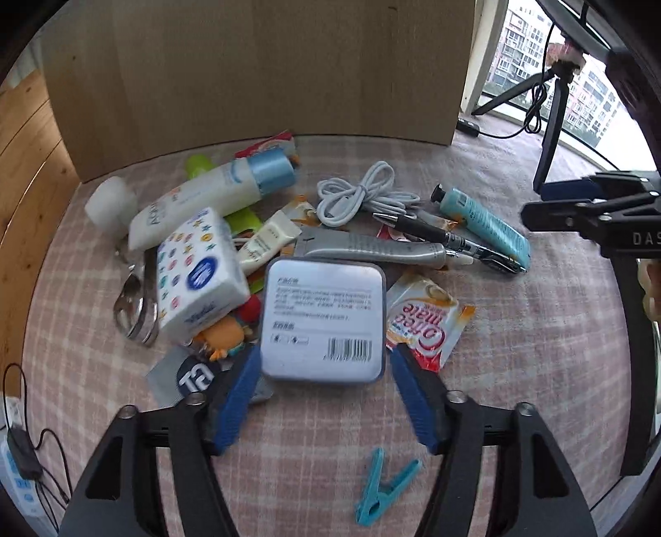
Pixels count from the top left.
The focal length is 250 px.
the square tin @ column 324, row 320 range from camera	13.0 cm
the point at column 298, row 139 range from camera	23.9 cm
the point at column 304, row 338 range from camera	12.5 cm
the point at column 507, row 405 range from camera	13.1 cm
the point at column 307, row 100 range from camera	20.7 cm
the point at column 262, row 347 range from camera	12.1 cm
